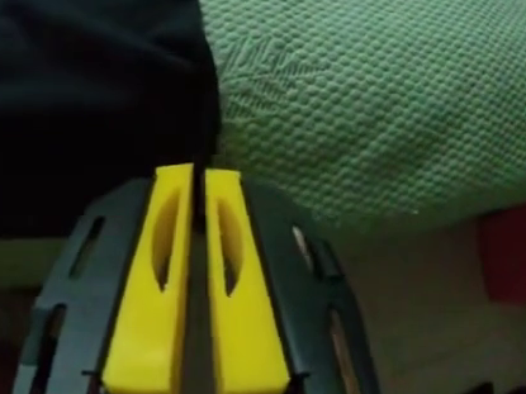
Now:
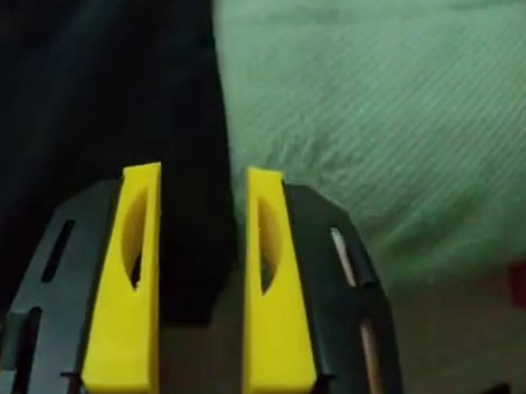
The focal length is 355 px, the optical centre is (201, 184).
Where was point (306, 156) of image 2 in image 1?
[266, 55]
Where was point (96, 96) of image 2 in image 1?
[43, 5]
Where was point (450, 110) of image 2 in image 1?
[415, 28]
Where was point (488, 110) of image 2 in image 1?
[453, 32]
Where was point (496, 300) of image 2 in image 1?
[469, 295]
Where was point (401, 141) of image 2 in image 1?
[367, 50]
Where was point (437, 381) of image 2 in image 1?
[416, 383]
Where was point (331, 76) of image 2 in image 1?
out of view
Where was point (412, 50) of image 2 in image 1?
out of view
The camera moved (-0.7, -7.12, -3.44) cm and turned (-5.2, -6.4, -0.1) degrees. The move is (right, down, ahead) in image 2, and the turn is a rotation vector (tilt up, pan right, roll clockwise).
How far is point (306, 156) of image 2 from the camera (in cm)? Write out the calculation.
Same point in image 1: (266, 55)
Lens distortion: too large to triangulate
Depth by eye ≈ 21.2 cm
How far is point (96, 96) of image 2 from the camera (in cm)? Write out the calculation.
Same point in image 1: (43, 5)
Lens distortion: too large to triangulate
Depth by eye ≈ 22.8 cm
